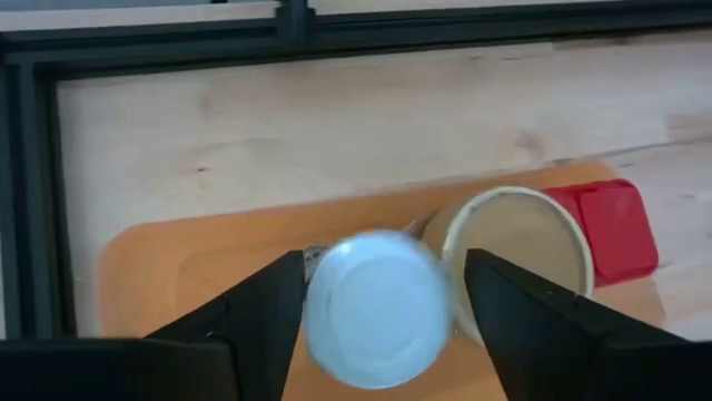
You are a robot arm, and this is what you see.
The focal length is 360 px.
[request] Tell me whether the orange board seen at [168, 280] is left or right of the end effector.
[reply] left
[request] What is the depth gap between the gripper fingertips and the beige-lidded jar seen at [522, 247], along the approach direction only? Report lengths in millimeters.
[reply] 19
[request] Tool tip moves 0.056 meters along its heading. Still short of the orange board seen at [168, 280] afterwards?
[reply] Yes.
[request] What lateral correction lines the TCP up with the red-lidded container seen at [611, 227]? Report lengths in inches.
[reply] 4.2 to the right
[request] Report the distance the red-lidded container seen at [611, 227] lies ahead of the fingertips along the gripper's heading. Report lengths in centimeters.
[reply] 5.4
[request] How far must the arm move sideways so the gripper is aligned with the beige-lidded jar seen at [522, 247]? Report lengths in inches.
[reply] 1.9 to the right
